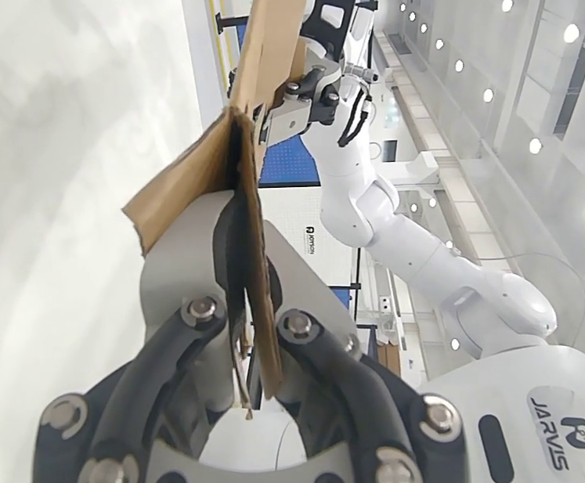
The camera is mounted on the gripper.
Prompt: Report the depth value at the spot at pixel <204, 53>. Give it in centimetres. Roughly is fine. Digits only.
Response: 268

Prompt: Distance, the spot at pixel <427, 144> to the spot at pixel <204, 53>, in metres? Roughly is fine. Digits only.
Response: 4.69

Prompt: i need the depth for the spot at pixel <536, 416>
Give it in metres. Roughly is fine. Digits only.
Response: 0.40

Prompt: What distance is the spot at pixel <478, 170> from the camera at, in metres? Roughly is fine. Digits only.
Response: 5.88

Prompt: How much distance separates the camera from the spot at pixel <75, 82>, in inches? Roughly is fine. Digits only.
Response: 12

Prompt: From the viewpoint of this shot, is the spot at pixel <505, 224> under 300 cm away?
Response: No

